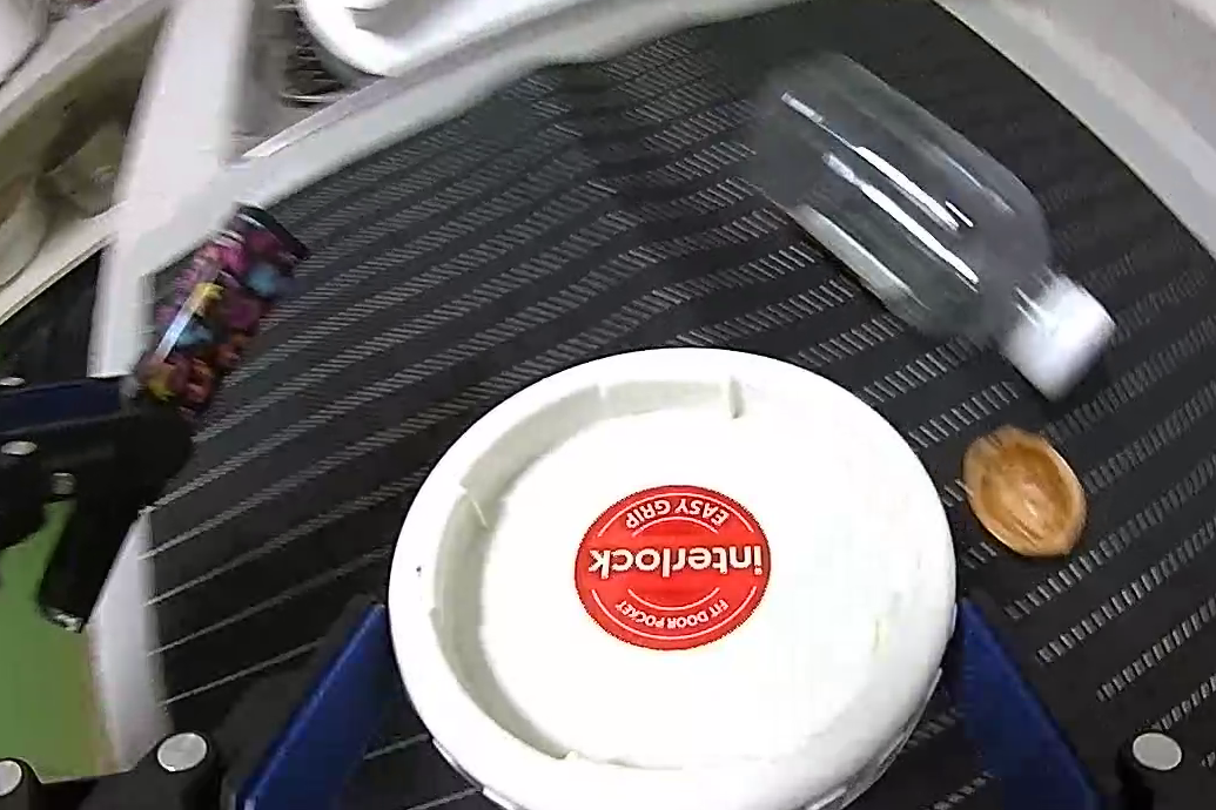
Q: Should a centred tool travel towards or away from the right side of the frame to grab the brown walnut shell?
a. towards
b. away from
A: a.
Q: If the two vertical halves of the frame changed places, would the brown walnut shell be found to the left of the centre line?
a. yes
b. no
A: a.
